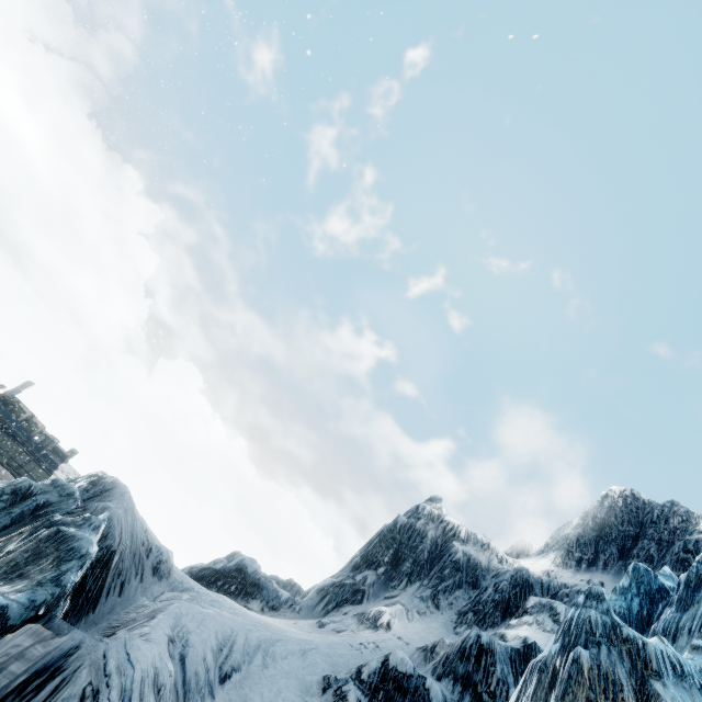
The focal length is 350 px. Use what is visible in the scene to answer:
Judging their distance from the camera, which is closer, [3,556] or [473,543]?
[3,556]

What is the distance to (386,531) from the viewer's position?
77.5ft

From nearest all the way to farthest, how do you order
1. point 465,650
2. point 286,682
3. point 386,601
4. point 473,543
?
point 286,682 → point 465,650 → point 386,601 → point 473,543

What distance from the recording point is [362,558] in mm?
22203

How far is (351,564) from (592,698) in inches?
699

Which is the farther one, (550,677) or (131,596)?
(131,596)

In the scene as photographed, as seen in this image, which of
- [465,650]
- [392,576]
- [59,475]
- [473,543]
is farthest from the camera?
[59,475]

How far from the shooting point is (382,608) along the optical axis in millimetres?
16844

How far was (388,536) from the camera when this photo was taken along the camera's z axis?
23.0 metres

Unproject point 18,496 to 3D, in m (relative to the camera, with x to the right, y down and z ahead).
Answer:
(-7.47, 3.26, 7.87)

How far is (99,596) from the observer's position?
26.3 ft

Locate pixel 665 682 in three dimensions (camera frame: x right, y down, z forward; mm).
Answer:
(6515, 6879, 7277)

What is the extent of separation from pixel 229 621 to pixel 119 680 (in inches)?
253

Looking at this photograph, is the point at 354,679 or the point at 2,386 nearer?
the point at 354,679

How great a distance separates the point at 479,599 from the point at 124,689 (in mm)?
17506

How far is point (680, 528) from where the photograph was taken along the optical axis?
23125 millimetres

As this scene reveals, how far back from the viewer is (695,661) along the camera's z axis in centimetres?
823

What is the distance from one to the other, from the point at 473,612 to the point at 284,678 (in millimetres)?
11146

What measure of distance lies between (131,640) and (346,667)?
28.7 ft

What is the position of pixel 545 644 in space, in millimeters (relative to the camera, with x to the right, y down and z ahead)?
(7189, 10835, 12961)

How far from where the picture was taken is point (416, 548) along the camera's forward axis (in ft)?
73.3

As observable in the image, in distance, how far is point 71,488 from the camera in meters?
9.10

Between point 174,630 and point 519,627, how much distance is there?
44.3ft
